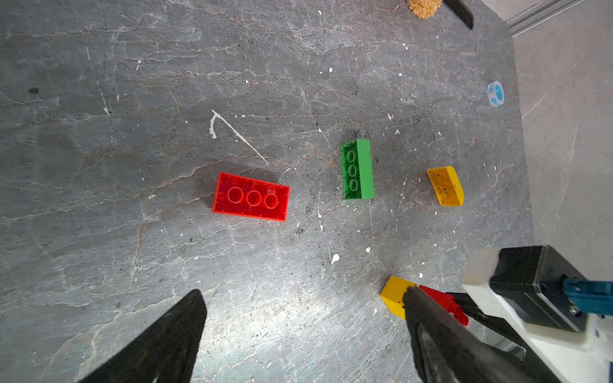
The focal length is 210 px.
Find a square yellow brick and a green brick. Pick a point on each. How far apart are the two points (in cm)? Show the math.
Square yellow brick: pixel (397, 286), depth: about 26.8 cm
Green brick: pixel (358, 184), depth: about 24.3 cm
Difference in the image plane: about 13.1 cm
Depth difference = 26.8 - 24.3 = 2.5 cm
Straight-line distance = sqrt(difference in the image plane^2 + depth difference^2) = sqrt(13.1^2 + 2.5^2) = 13.3 cm
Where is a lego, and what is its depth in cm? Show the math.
Position in the image: (245, 197)
Edges: (215, 192), (287, 202)
Span in pixels = sqrt((287 - 215)^2 + (202 - 192)^2) = 73 px
Real span: about 6.3 cm
Distance = focal length * real span / span in pixels = 210 * 6.3 / 73 = 18.1 cm
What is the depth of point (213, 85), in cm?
20.0
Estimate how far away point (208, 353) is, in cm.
18.0
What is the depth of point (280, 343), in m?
0.210
